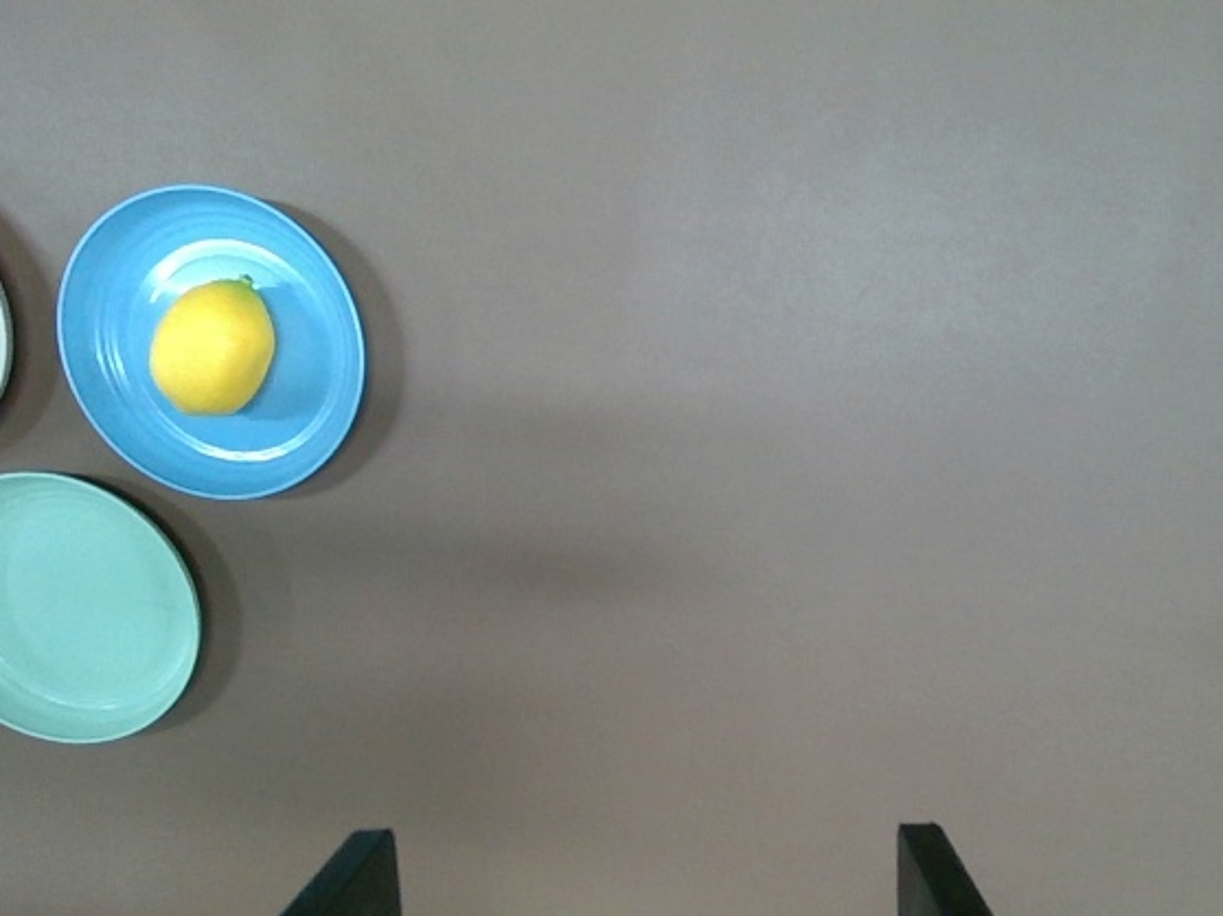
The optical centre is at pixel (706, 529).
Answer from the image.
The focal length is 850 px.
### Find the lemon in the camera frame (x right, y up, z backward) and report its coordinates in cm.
(-30.1, 11.2, -51.1)

